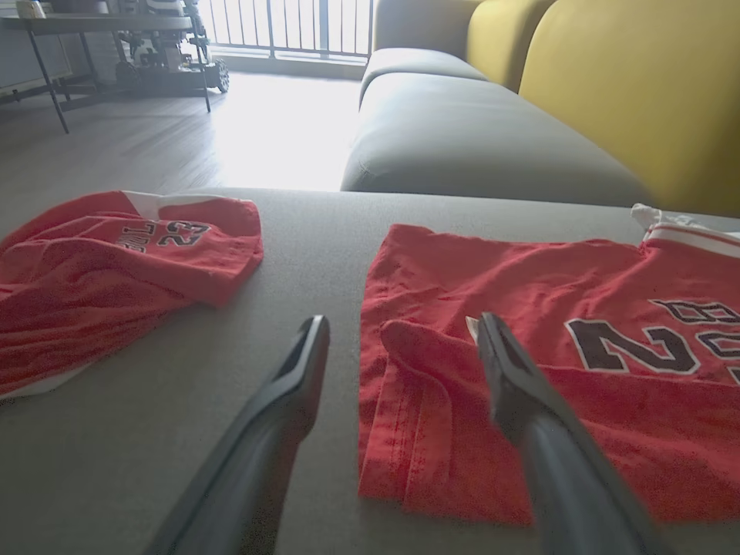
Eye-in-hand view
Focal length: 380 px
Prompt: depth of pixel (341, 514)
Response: 6.8 in

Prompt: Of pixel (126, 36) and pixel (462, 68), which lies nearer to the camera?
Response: pixel (462, 68)

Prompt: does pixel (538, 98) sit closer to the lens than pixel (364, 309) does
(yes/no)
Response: no

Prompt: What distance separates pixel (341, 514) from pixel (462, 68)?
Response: 73.8 in

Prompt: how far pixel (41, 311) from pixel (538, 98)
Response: 53.9 in

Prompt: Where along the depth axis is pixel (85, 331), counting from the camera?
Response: 9.0 in

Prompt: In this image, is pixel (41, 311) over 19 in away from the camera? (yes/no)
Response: no

